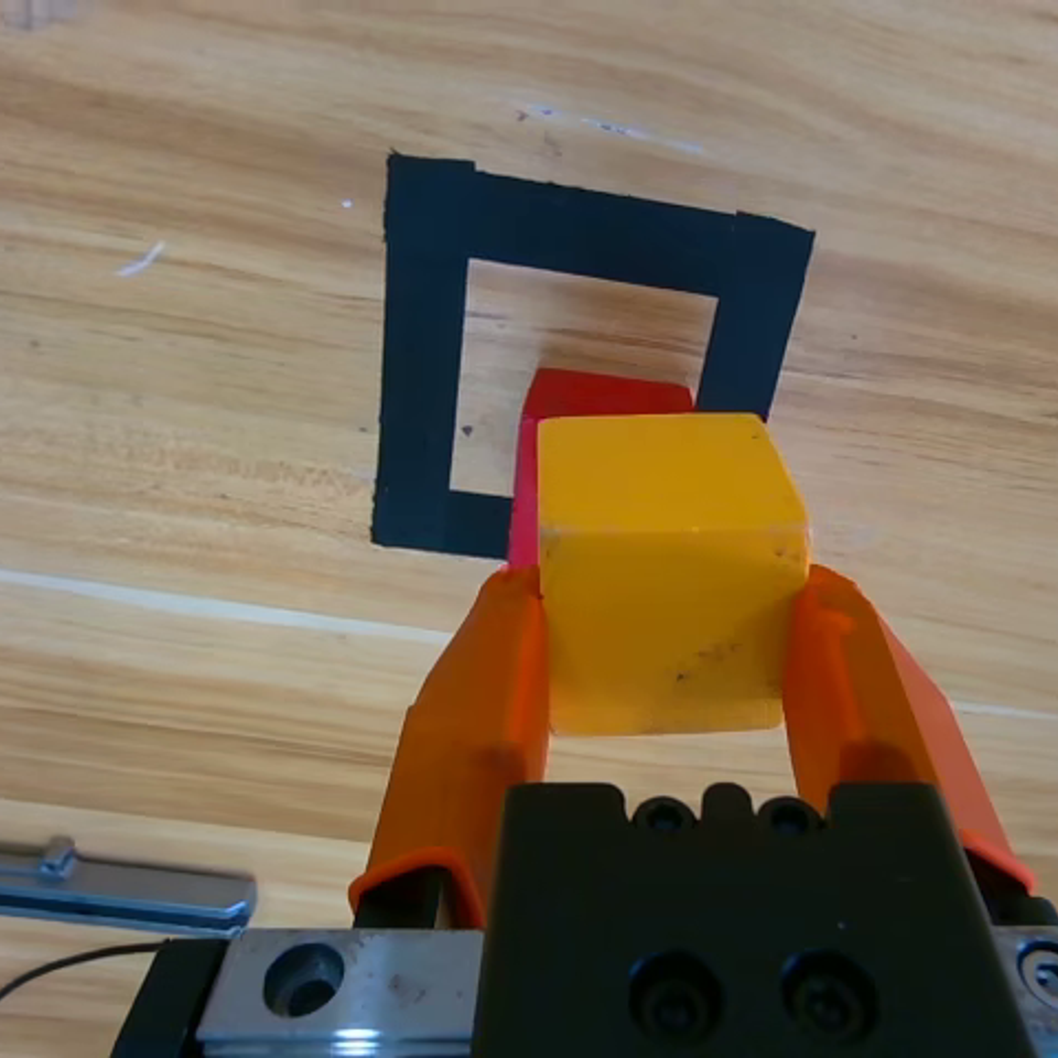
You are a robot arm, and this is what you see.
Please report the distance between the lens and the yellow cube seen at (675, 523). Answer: 128 mm
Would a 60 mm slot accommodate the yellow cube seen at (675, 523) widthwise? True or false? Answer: True
